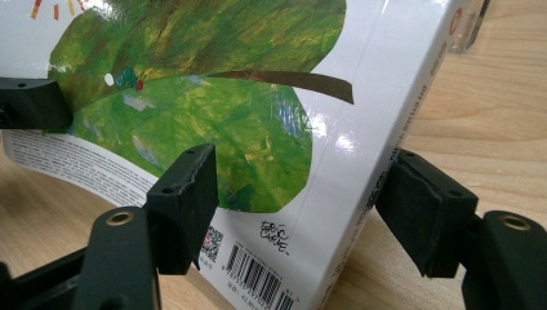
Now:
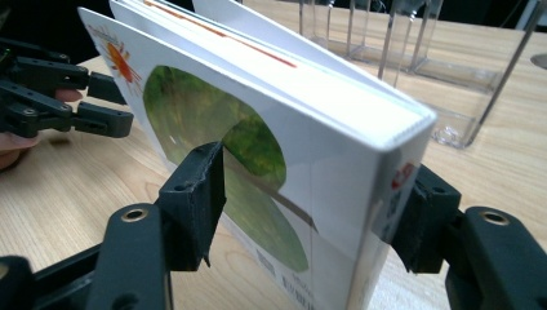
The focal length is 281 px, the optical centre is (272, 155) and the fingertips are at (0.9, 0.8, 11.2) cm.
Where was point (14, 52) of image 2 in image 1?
out of view
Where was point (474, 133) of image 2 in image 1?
[474, 31]
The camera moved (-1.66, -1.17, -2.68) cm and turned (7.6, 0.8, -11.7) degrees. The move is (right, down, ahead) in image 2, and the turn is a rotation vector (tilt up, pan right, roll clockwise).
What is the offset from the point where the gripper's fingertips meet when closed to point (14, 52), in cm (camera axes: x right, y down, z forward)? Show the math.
Match in image 1: out of view, so can't triangulate
Depth by eye ≈ 23.0 cm
Right of the camera ≈ -21.3 cm
Down from the camera ≈ -8.5 cm
From the fingertips = (right, down, depth) - fingertips = (-21.3, -8.5, 23.0) - (0.9, 0.8, 11.2) = (-22.2, -9.3, 11.8) cm
Is that point where the fingertips would close? no
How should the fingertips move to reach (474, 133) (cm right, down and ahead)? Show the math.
Match in image 1: (474, 31)
Lens distortion: small, but the point shifts too little to triangulate reliably
Depth by eye ≈ 21.4 cm
Right of the camera ≈ 15.6 cm
Down from the camera ≈ -1.7 cm
From the fingertips = (right, down, depth) - fingertips = (15.6, -1.7, 21.4) - (0.9, 0.8, 11.2) = (14.7, -2.5, 10.2) cm
Is that point where the fingertips would close? no
